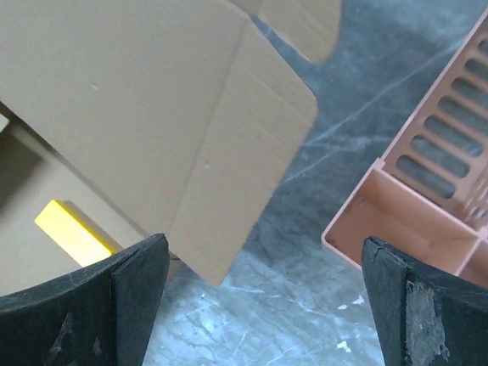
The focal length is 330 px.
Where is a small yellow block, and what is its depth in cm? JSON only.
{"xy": [57, 221], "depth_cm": 32.1}
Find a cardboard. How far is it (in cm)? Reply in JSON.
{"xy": [166, 99], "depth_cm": 20.7}
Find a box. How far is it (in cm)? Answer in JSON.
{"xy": [438, 176], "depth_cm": 30.5}
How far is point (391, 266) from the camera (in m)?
0.109
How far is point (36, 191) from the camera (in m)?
0.354
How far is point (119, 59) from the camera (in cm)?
21.3
